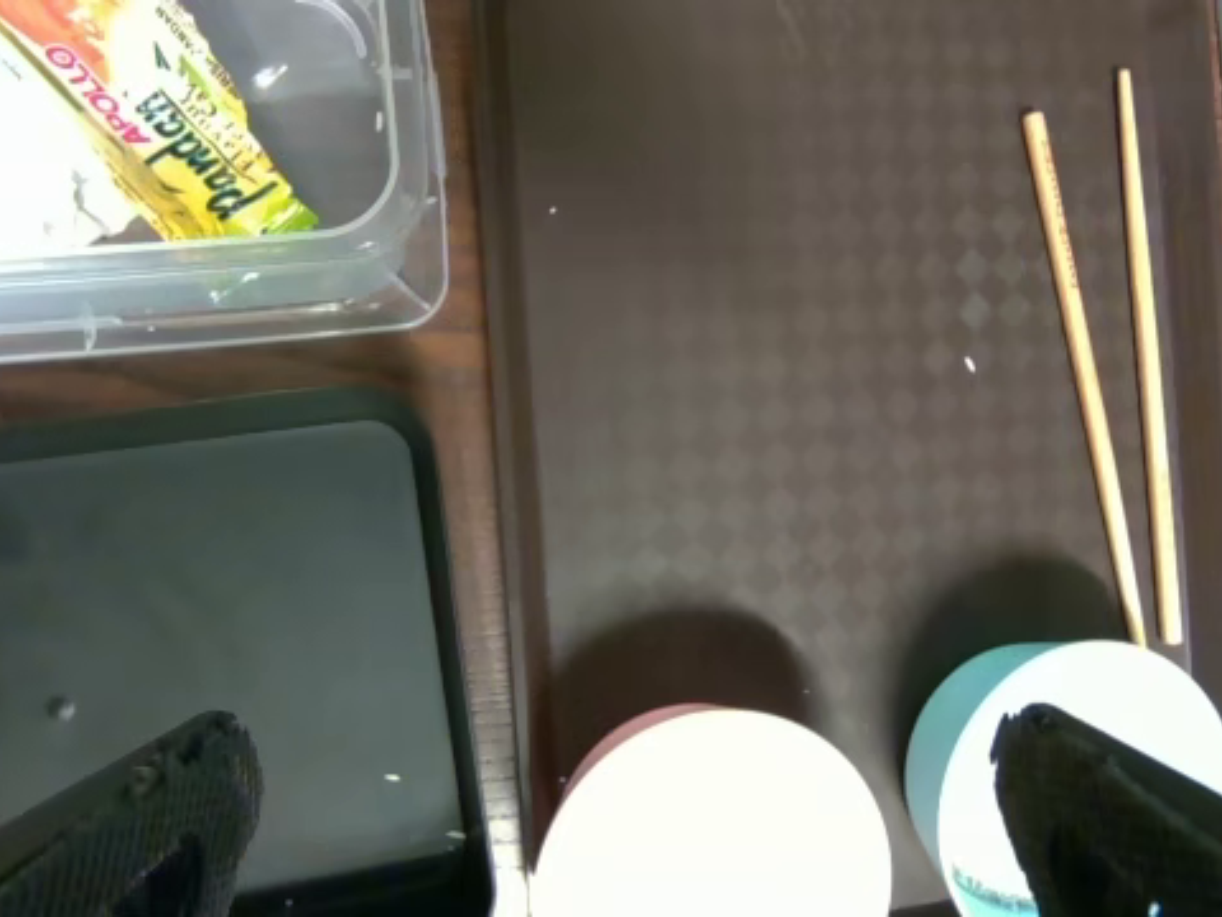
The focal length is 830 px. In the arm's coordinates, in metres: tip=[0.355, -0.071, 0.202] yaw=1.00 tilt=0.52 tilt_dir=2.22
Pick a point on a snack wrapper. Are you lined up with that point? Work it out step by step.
Snack wrapper: at (118, 52)
Spot straight below the gripper: (505, 570)
Error right in the image ≈ -0.119 m
Error up in the image ≈ 0.156 m
Image right, in the arm's axes = (cos(yaw), sin(yaw)) = (cos(1.00), sin(1.00)) = (0.540, 0.841)
Image up, in the arm's axes = (-sin(yaw), cos(yaw)) = (-0.841, 0.540)
Move = error right × image right + error up × image up = -0.119 × (0.540, 0.841) + 0.156 × (-0.841, 0.540) = (-0.195, -0.016) m
Target = tip + move = (0.355, -0.071) + (-0.195, -0.016) = (0.160, -0.087) m
Distance to move = √((-0.195)² + (-0.016)²) = 0.196 m
Lined up (within 0.02 m)? 0.196 ≥ 0.02, so no
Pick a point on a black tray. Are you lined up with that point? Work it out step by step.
Black tray: at (174, 561)
Spot straight below the gripper: (505, 570)
Error right in the image ≈ -0.111 m
Error up in the image ≈ 0.002 m
Image right, in the arm's axes = (cos(yaw), sin(yaw)) = (cos(1.00), sin(1.00)) = (0.540, 0.841)
Image up, in the arm's axes = (-sin(yaw), cos(yaw)) = (-0.841, 0.540)
Move = error right × image right + error up × image up = -0.111 × (0.540, 0.841) + 0.002 × (-0.841, 0.540) = (-0.062, -0.092) m
Target = tip + move = (0.355, -0.071) + (-0.062, -0.092) = (0.293, -0.163) m
Distance to move = √((-0.062)² + (-0.092)²) = 0.111 m
Lined up (within 0.02 m)? 0.111 ≥ 0.02, so no
